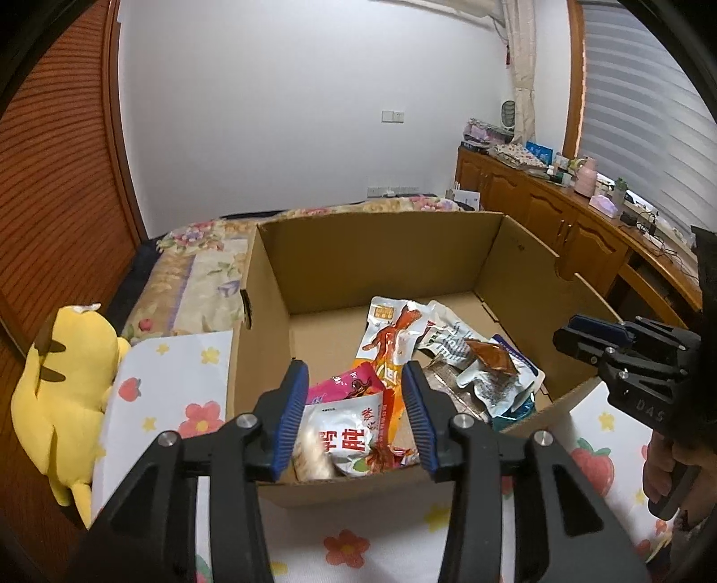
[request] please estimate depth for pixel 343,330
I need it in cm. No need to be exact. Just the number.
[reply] 32
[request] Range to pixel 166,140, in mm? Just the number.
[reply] 1321
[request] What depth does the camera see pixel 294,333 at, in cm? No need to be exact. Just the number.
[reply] 31
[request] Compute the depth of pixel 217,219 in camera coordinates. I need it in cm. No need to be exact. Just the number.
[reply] 114
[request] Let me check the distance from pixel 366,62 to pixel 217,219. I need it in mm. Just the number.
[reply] 1422
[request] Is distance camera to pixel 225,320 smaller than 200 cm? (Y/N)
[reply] Y
